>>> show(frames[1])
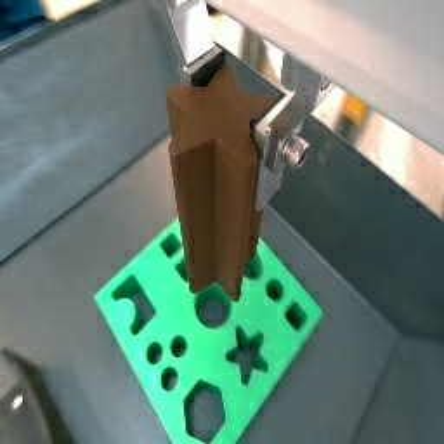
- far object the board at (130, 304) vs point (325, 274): Point (325, 274).
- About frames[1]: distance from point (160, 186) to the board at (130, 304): 0.208 m.
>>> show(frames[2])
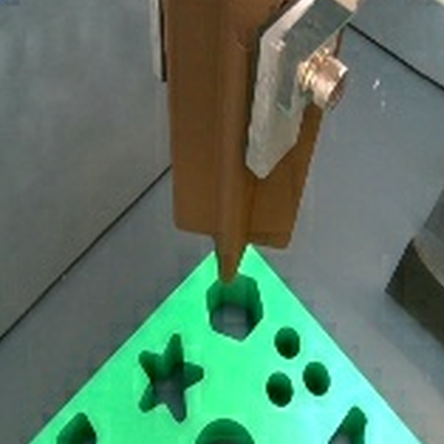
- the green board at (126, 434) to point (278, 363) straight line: 0.134 m.
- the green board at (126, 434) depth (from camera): 0.359 m.
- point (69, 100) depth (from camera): 0.449 m.
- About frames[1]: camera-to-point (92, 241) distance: 0.479 m.
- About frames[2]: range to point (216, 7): 0.132 m.
